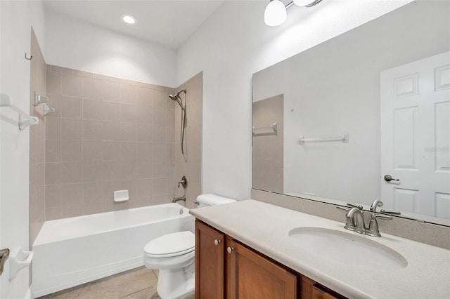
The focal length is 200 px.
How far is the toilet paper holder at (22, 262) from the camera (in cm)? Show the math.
Edge pixels: (21, 247), (9, 280)
Physical span: about 17.3 cm
Span in pixels = sqrt((21 - 9)^2 + (280 - 247)^2) = 35 px
Depth = focal length * physical span / span in pixels = 200 * 17.3 / 35 = 98.9 cm
